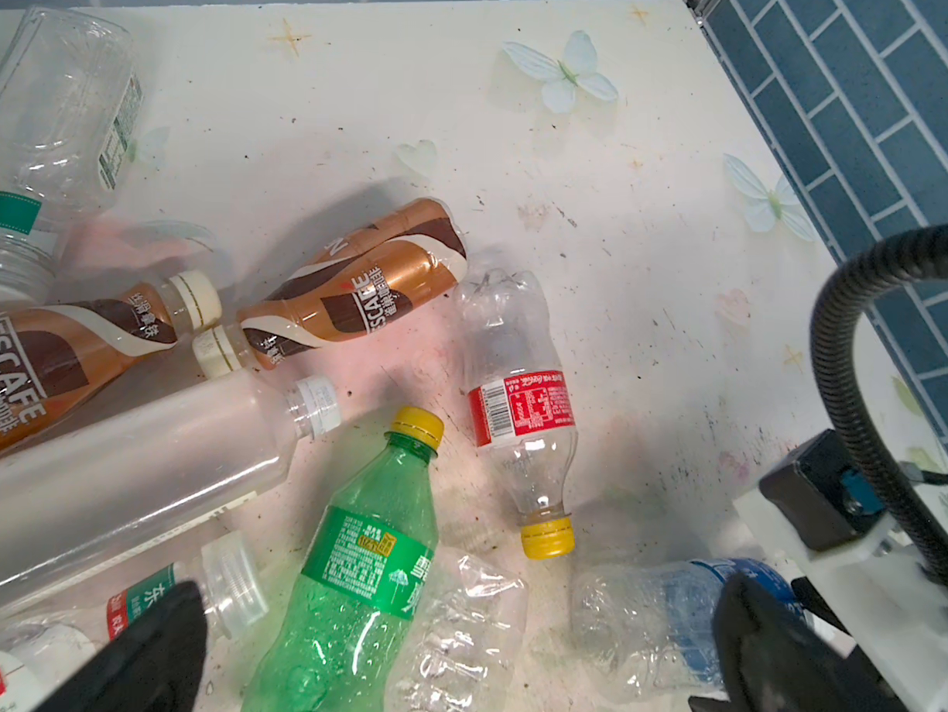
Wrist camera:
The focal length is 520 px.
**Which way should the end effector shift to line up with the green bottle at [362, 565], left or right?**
left

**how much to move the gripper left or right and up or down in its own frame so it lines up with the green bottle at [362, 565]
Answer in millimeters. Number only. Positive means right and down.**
(-42, 125)

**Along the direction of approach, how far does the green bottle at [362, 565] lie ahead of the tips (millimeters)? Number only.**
105

